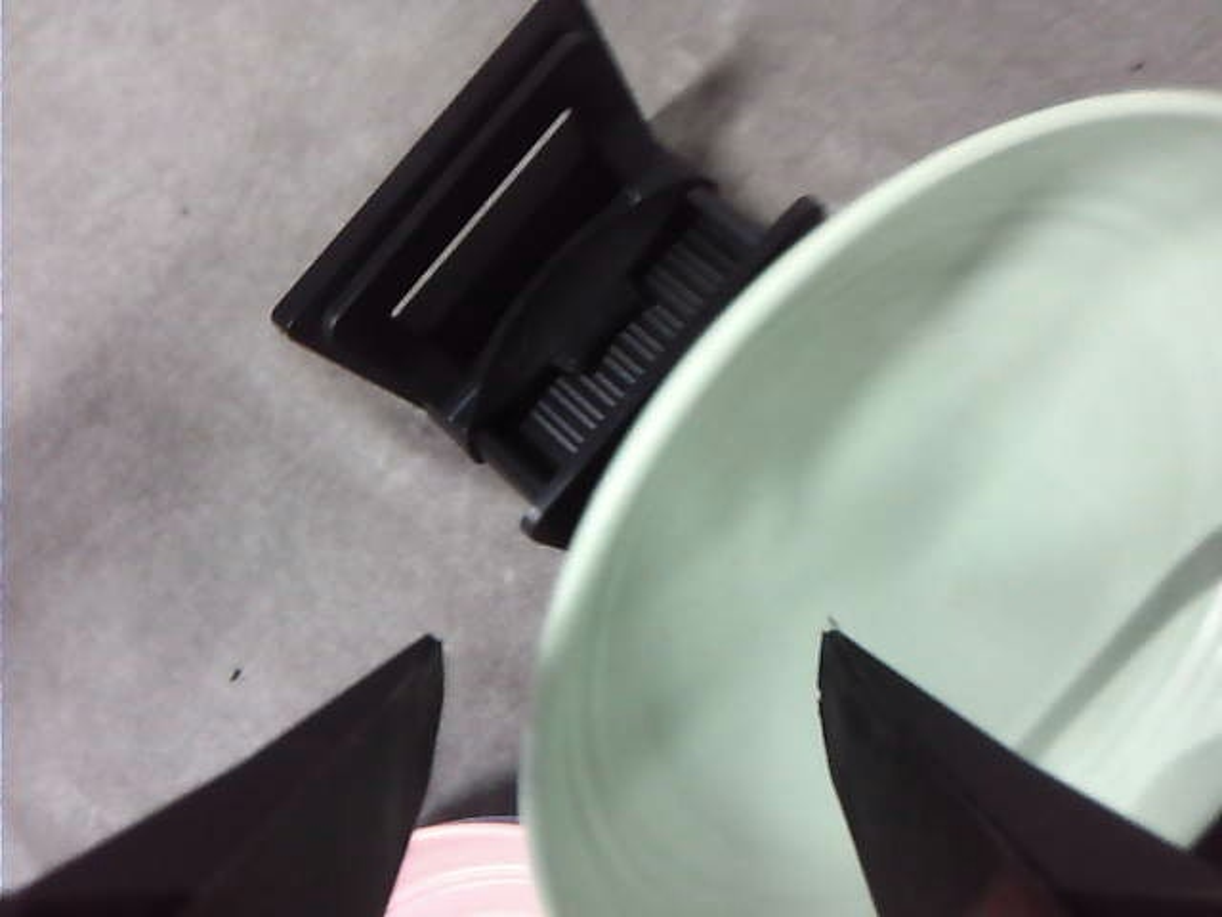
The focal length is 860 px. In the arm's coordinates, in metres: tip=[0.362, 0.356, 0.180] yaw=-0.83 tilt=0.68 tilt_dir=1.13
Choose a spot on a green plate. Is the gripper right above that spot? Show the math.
Green plate: at (940, 440)
Spot straight below the gripper: (670, 665)
Error right in the image ≈ 0.047 m
Error up in the image ≈ 0.042 m
Image right, in the arm's axes = (cos(yaw), sin(yaw)) = (cos(-0.83), sin(-0.83)) = (0.675, -0.738)
Image up, in the arm's axes = (-sin(yaw), cos(yaw)) = (0.738, 0.675)
Move = error right × image right + error up × image up = 0.047 × (0.675, -0.738) + 0.042 × (0.738, 0.675) = (0.063, -0.006) m
Target = tip + move = (0.362, 0.356) + (0.063, -0.006) = (0.425, 0.350) m
Length of the move = √(0.063² + (-0.006)²) = 0.063 m
Lined up (within 0.02 m)? 0.063 ≥ 0.02, so no
